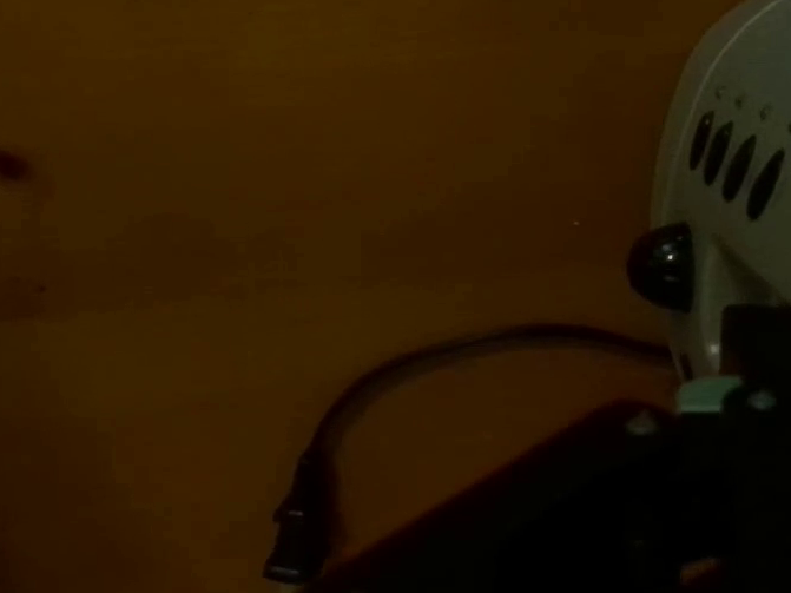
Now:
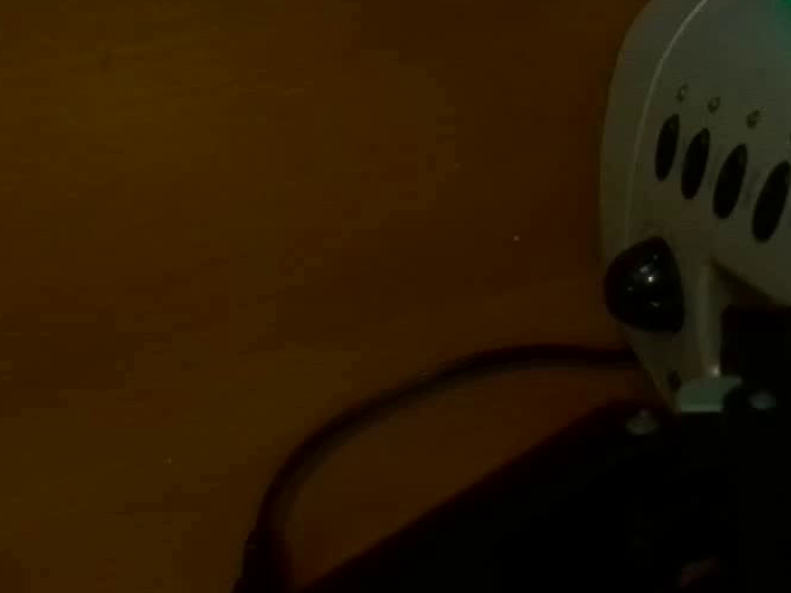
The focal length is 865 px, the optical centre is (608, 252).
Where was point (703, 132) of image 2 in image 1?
[727, 125]
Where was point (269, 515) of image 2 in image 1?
[324, 437]
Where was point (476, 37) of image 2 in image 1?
[563, 33]
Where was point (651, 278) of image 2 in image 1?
[670, 257]
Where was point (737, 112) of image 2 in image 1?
[755, 106]
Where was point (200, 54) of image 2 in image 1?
[326, 18]
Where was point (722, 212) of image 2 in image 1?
[728, 196]
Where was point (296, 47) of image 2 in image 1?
[406, 22]
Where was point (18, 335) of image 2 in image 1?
[146, 234]
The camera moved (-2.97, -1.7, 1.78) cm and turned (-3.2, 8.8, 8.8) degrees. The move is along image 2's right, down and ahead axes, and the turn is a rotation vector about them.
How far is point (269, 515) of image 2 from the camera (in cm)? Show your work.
In image 1: (324, 437)
Lens distortion: small
Without the rotation = (324, 437) rotated by (3.2, -8.8, -8.8) degrees = (203, 451)
Disparity in x = 203 - 269 = -66 px
Pixels from centre = 203 - 608 = -405 px
Depth = (focal length · move right - pixels from centre · move ahead) / disparity = (865 · (-2.97) - (-405) · 1.78) / (-66) = (-2569.05 - (-720.9)) / (-66) = -1848.15 / (-66) = 28.0 cm
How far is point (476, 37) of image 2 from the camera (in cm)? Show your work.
In image 1: (563, 33)
Lens distortion: small
Without the rotation = (563, 33) rotated by (3.2, -8.8, -8.8) degrees = (388, -5)
Disparity in x = 388 - 476 = -88 px
Pixels from centre = 388 - 608 = -220 px
Depth = (focal length · move right - pixels from centre · move ahead) / disparity = (865 · (-2.97) - (-220) · 1.78) / (-88) = (-2569.05 - (-391.6)) / (-88) = -2177.45 / (-88) = 24.7 cm
